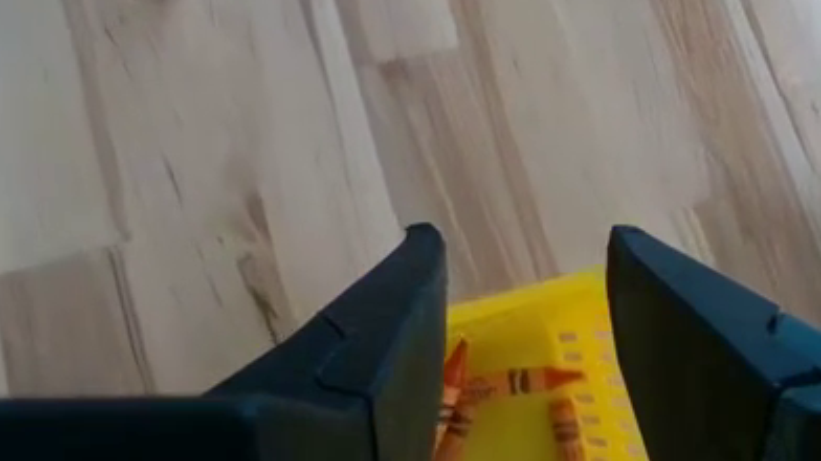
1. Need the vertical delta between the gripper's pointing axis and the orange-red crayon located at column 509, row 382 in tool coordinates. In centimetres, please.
down: 10.0 cm
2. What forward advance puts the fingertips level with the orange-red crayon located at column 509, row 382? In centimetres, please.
8.8 cm
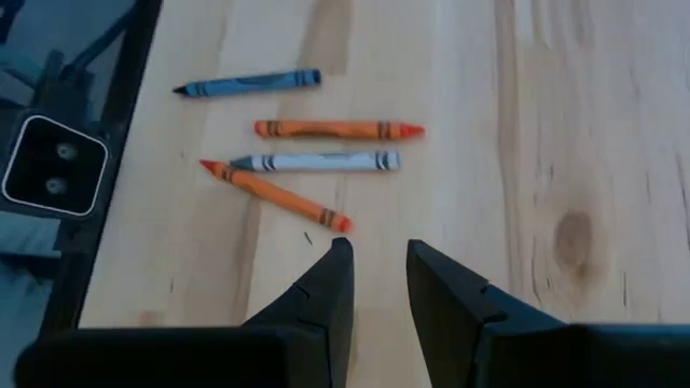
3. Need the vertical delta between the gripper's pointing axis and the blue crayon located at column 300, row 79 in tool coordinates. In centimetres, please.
up: 4.7 cm
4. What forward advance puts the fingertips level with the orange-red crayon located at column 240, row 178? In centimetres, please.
8.7 cm
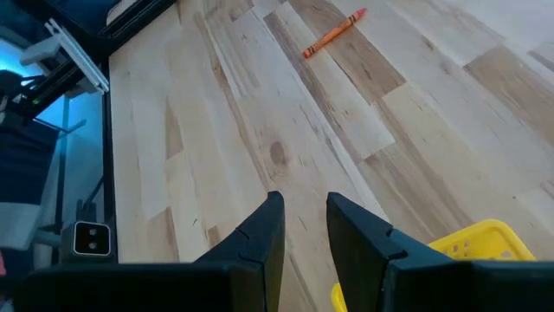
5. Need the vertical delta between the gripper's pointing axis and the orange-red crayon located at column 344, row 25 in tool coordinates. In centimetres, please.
up: 8.5 cm
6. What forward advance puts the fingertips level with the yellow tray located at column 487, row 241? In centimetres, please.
4.3 cm
